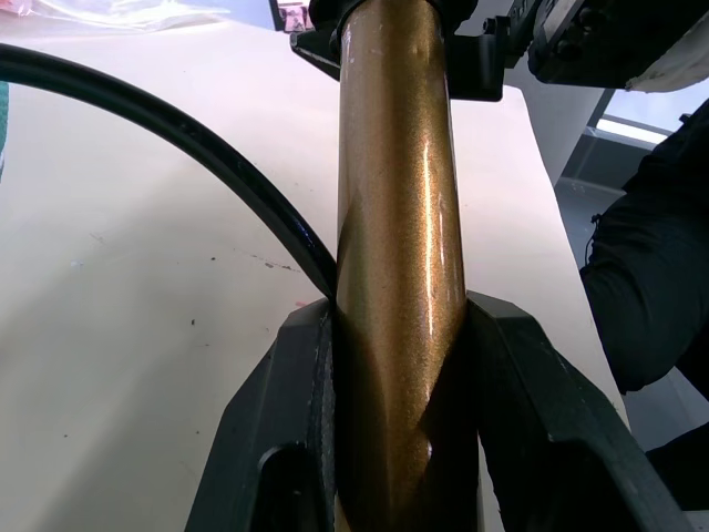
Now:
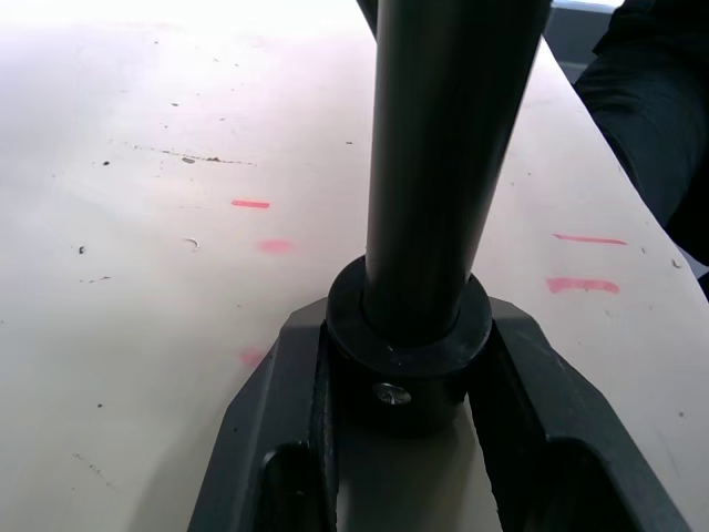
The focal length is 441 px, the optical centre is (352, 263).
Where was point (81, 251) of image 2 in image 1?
[193, 323]
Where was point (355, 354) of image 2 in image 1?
moved
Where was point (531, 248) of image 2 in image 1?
hidden
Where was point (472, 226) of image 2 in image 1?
on the gripper
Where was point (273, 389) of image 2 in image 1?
on the gripper
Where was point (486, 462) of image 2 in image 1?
on the gripper
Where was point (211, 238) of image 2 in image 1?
hidden
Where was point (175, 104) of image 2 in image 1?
hidden
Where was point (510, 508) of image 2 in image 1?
on the gripper
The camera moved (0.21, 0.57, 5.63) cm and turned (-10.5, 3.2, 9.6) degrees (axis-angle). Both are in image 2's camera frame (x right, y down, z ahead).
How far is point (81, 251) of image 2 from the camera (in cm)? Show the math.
Match in image 1: (193, 323)
Lens distortion: small
Without the rotation = (193, 323) rotated by (10.5, -3.2, -9.6) degrees = (173, 270)
Parallax in x = 173 - 81 = 92 px
Pixels from centre = 173 - 352 = -179 px
Depth = (focal length × move right - pixels from centre × move ahead) / parallax = (441 × 0.21 - (-179) × 5.63) / 92 = (92.61 - (-1007.77)) / 92 = 1100.38 / 92 = 12.0 cm
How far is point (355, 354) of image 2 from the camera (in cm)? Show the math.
Match in image 1: it moved, so can't triangulate
Depth by eye ≈ 7.0 cm
